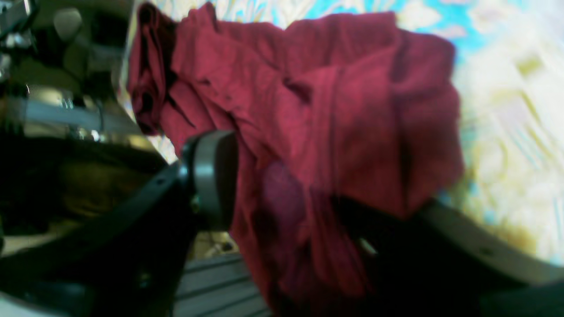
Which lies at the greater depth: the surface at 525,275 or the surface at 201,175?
the surface at 201,175

